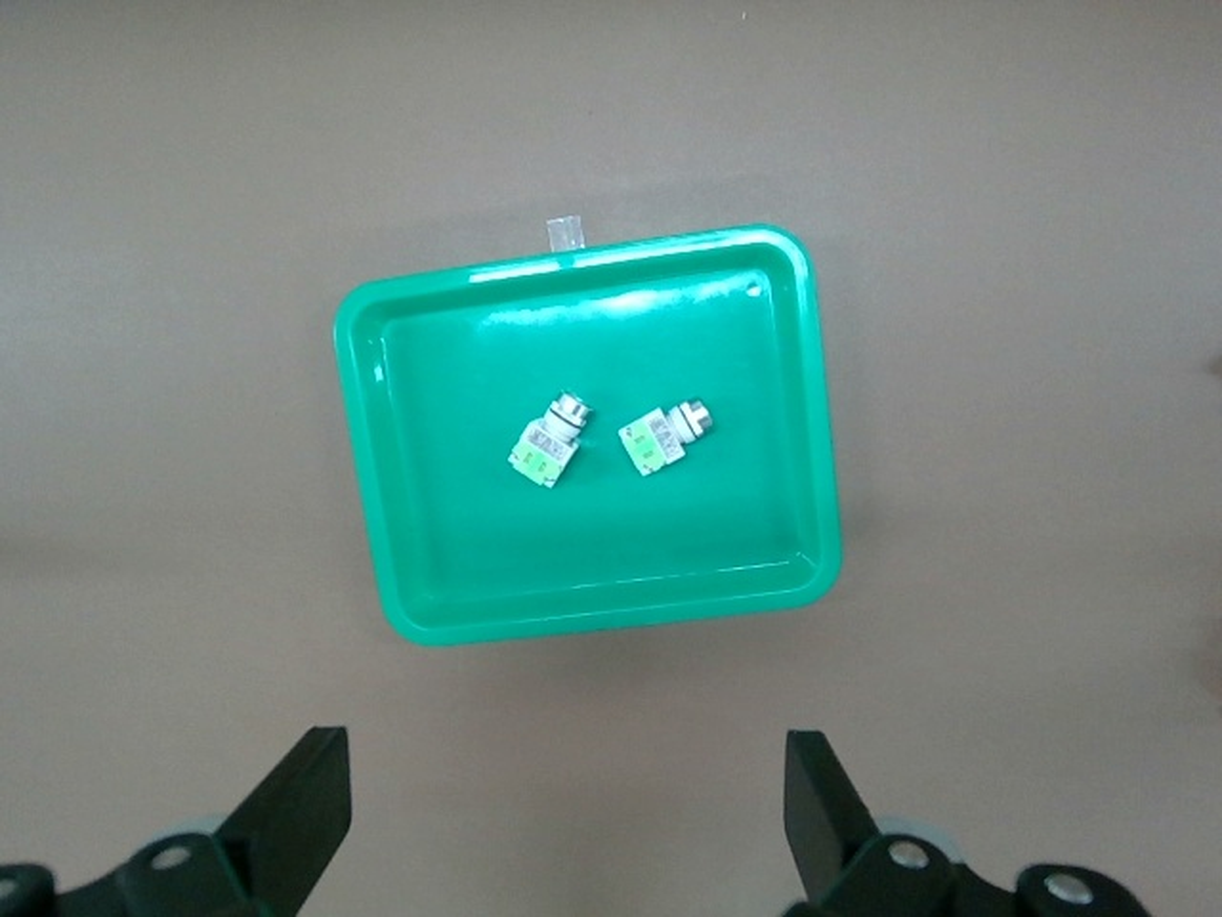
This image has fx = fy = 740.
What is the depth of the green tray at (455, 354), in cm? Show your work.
True size ≈ 33.0 cm
Opposite edges: (358, 468), (828, 409)
Apparent size = √((828 - 358)² + (468 - 409)²) = 474 px
Depth = focal length × true size / apparent size = 740 × 33.0 / 474 = 51.5 cm
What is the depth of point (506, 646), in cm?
58.1
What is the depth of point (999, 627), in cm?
55.6
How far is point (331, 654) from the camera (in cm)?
59.2
